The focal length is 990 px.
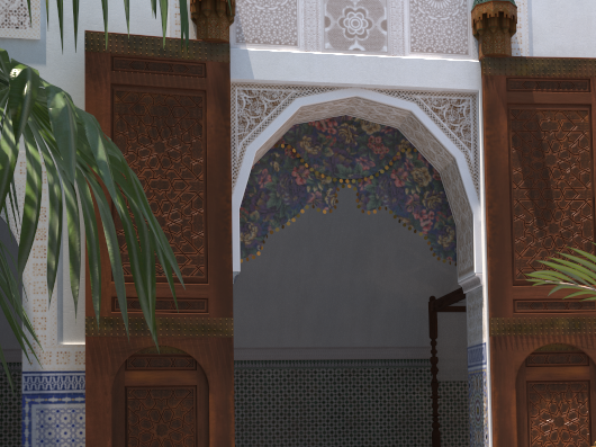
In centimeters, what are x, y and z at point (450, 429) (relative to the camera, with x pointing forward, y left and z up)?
(684, -108, -146)

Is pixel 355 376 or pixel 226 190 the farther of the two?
pixel 355 376

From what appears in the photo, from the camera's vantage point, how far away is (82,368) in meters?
3.92

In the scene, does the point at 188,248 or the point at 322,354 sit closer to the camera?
the point at 188,248

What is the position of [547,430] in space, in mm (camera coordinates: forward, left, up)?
(4027, -1049, -866)

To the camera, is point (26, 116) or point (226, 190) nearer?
point (26, 116)

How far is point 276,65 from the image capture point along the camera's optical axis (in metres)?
4.26

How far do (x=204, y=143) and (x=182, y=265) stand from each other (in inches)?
19.8

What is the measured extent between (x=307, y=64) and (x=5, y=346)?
3.37 metres

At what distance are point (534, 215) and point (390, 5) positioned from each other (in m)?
1.10

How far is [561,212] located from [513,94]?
21.6 inches

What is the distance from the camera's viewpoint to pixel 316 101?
4278 mm

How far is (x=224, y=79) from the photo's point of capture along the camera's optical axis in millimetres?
4153

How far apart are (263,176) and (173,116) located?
1.84 feet

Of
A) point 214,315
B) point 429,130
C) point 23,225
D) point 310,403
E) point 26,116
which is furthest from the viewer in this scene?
point 310,403

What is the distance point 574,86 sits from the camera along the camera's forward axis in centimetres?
433

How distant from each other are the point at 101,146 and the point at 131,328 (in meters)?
1.40

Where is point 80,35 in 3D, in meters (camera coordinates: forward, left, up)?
(4.20, 0.88, 0.75)

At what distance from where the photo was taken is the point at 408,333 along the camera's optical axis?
6.94 metres

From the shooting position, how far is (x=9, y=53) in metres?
4.14

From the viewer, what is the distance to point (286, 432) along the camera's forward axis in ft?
22.0

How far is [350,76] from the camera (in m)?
4.29

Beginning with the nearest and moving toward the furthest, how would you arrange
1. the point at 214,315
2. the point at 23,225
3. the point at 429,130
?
the point at 23,225 < the point at 214,315 < the point at 429,130
